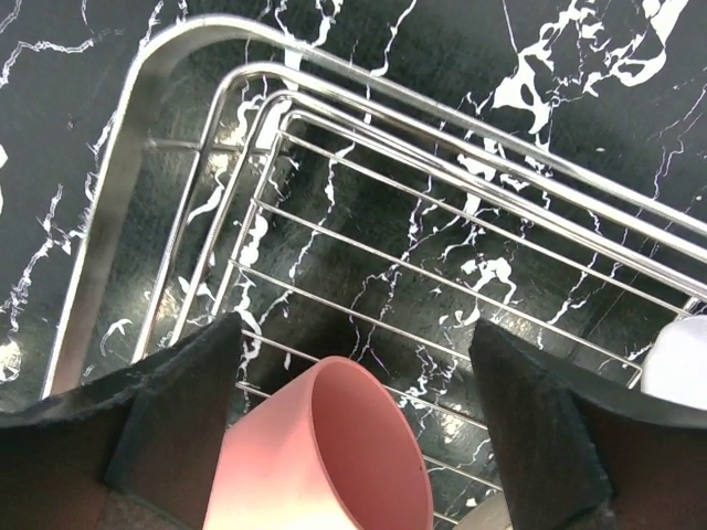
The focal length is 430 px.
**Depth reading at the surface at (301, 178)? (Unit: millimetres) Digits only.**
204

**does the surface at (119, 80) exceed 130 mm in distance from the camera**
yes

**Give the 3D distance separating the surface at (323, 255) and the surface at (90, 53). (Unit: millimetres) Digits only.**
137

